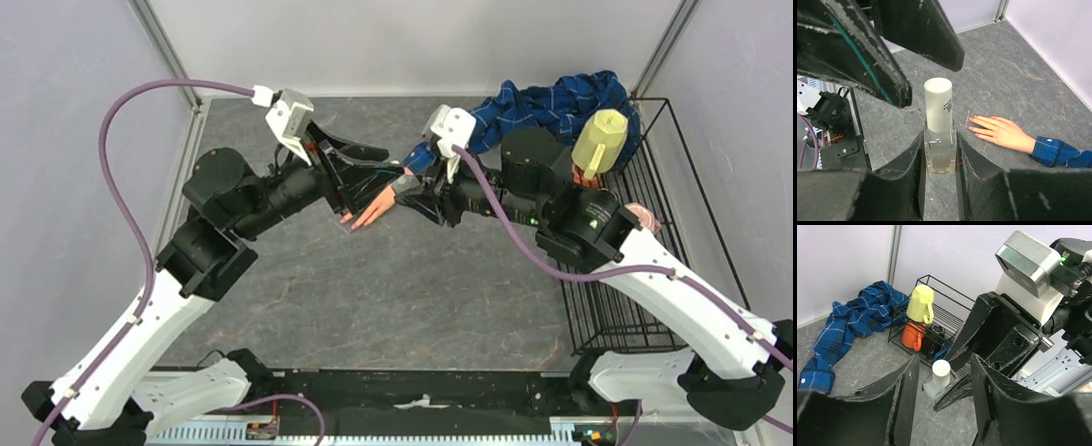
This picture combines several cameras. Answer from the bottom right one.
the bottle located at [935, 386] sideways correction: 1.0 centimeters to the left
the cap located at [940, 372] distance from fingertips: 1.3 centimeters
